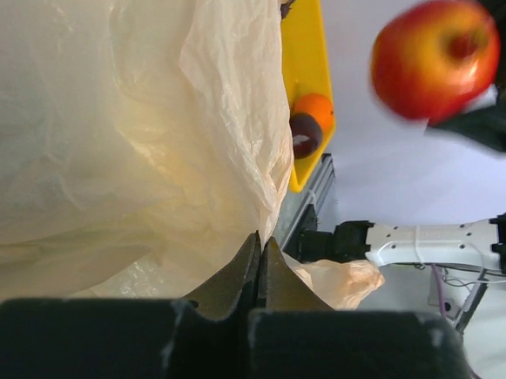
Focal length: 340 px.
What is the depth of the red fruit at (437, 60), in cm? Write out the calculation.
Physical span: about 6.6 cm
Opposite edges: (400, 14), (470, 100)
Span in the image = sqrt((470 - 400)^2 + (100 - 14)^2) = 111 px
Depth = focal length * physical span / span in the image = 340 * 6.6 / 111 = 20.2 cm
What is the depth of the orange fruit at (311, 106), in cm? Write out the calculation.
Physical span: about 7.2 cm
Opposite edges: (299, 99), (333, 119)
Span in the image = sqrt((333 - 299)^2 + (119 - 99)^2) = 39 px
Depth = focal length * physical span / span in the image = 340 * 7.2 / 39 = 62.8 cm
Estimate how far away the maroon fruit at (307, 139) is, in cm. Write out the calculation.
Physical span: about 6.6 cm
Opposite edges: (304, 113), (309, 155)
Span in the image = sqrt((309 - 304)^2 + (155 - 113)^2) = 42 px
Depth = focal length * physical span / span in the image = 340 * 6.6 / 42 = 53.4 cm
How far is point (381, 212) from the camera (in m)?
0.927
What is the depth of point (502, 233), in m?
0.493
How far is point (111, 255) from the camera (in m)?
0.153
